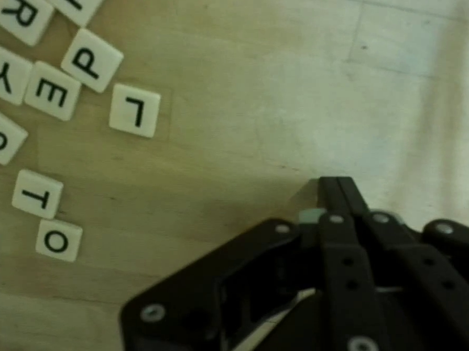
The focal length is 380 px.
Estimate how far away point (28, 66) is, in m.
0.153
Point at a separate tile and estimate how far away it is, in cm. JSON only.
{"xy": [92, 59], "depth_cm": 15.2}
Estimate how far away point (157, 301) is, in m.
0.089
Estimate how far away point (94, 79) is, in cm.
15.5
